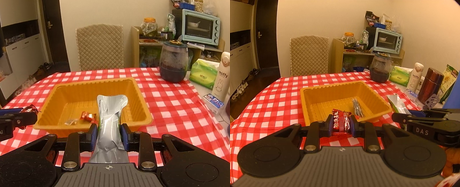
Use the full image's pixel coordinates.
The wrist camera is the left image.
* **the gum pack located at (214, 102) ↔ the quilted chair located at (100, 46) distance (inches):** 41
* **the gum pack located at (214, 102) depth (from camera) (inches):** 14
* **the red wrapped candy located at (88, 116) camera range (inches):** 14
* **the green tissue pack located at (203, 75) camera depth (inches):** 19
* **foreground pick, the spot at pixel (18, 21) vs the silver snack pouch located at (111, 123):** silver snack pouch located at (111, 123)
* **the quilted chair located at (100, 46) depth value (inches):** 45
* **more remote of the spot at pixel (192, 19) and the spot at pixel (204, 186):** spot at pixel (192, 19)
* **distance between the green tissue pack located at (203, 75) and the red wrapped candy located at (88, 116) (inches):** 20
